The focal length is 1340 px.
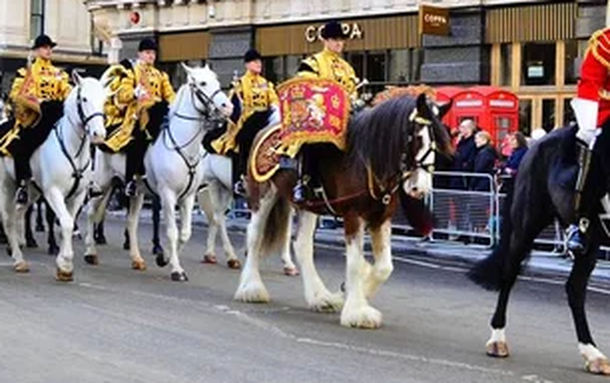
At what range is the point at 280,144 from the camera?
12579 millimetres

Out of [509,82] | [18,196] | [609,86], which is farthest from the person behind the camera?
[509,82]

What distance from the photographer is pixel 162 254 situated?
17832mm

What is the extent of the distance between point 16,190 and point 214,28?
2260 cm

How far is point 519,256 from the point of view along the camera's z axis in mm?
10214

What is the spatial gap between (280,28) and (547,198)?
90.1ft

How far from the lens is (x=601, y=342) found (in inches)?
455

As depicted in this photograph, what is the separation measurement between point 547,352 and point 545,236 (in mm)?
9319

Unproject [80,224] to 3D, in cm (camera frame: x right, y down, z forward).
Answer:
(-320, 47, 1919)

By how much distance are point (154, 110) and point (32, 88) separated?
1695 mm

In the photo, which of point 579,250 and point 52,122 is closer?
point 579,250

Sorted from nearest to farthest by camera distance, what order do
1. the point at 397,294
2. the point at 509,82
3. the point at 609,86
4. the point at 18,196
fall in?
the point at 609,86, the point at 397,294, the point at 18,196, the point at 509,82

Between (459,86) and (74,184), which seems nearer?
(74,184)

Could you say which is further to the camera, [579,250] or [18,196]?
[18,196]

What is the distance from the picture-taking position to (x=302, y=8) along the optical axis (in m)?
36.3

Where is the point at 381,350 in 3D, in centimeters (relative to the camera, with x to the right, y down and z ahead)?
(60, 123, 1042)

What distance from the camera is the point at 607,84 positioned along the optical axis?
9590 mm

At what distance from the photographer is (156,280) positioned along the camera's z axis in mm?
15308

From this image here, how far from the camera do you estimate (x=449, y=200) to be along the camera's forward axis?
21454 mm

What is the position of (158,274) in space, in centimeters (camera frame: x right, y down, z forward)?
(-174, 98, 1604)

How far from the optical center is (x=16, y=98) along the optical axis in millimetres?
16085

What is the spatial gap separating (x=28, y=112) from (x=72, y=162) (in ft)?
3.52

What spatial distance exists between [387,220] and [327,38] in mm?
2202
